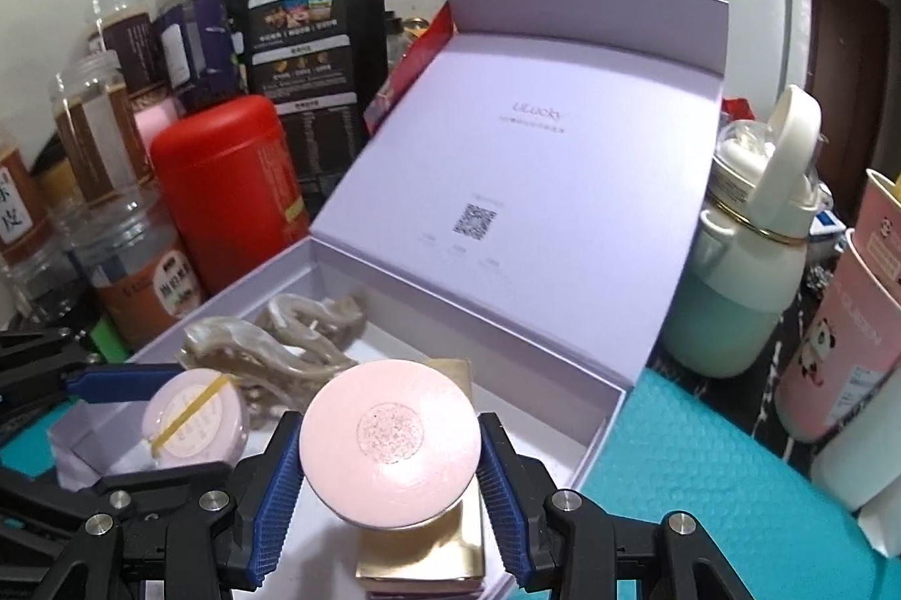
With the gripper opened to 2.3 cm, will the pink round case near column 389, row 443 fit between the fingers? No.
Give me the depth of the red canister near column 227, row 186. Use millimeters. The depth is 245 mm.
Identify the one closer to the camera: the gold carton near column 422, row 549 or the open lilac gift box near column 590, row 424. The gold carton is closer.
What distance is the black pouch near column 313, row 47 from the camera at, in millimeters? Close to 270 mm.
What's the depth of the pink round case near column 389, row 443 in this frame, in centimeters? 10 cm, roughly.
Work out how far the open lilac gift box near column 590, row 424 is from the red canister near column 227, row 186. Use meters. My estimate is 0.26 m.
